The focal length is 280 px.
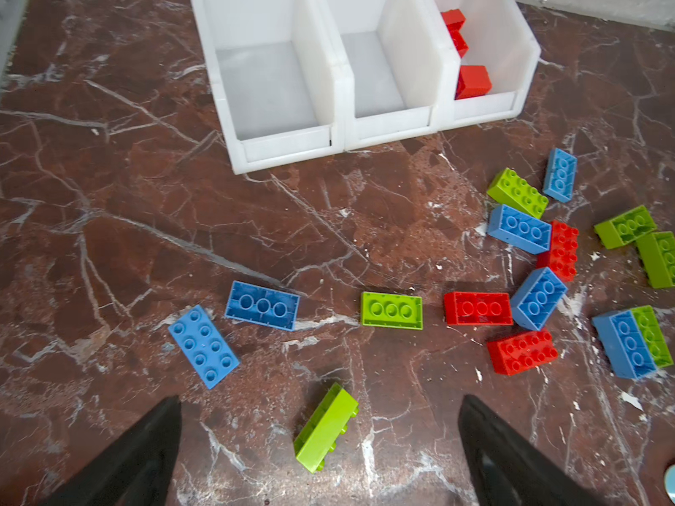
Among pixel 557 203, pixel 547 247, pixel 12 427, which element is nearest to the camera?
pixel 12 427

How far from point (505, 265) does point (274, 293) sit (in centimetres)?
27.8

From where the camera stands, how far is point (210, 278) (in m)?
0.28

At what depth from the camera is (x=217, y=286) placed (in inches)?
10.95

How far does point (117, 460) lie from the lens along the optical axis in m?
0.06

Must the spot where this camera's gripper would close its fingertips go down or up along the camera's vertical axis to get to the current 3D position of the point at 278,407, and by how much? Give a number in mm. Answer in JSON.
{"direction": "down", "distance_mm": 86}

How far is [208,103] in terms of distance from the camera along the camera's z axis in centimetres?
32.1

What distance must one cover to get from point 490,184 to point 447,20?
209 mm

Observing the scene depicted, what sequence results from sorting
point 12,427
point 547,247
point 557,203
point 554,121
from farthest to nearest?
point 554,121 → point 557,203 → point 547,247 → point 12,427

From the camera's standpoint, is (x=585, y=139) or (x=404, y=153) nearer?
(x=404, y=153)

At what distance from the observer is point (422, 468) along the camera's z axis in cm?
28.2

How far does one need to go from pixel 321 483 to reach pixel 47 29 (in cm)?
54.0

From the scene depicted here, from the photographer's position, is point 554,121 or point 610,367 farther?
point 554,121

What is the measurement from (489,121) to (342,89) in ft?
0.79

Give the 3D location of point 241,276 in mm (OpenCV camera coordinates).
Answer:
(-99, 23, 286)

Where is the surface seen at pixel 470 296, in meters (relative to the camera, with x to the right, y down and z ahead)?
(0.143, 0.044, 0.319)

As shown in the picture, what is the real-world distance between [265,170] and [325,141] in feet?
0.25

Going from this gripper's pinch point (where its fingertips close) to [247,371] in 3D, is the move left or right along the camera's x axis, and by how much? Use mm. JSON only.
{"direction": "left", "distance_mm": 80}

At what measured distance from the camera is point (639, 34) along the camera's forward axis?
0.52m

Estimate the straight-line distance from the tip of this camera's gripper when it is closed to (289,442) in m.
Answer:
0.21

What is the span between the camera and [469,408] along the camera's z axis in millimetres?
91

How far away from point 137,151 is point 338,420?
32.4 cm

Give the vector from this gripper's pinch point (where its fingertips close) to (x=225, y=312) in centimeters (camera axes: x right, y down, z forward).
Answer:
(-9.5, 0.0, 15.8)

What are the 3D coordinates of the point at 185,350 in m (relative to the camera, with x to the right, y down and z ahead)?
(-0.135, 0.080, 0.242)

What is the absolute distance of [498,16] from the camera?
36.0 cm

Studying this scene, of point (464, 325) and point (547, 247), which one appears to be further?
point (547, 247)

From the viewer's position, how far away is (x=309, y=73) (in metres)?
0.33
